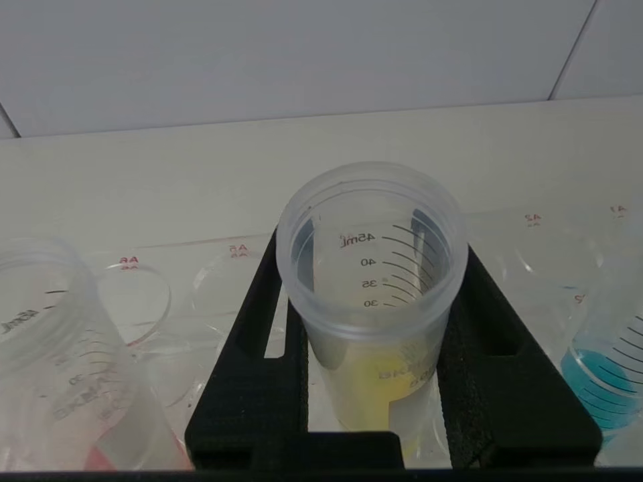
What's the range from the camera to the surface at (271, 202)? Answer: 31 centimeters.
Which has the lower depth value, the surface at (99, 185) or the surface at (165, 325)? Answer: The surface at (165, 325).
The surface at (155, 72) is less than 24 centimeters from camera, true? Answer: No.
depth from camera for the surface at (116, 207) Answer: 30 centimeters.
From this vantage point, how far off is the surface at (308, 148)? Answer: 35 centimeters.
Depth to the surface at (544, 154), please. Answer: 34 centimeters.
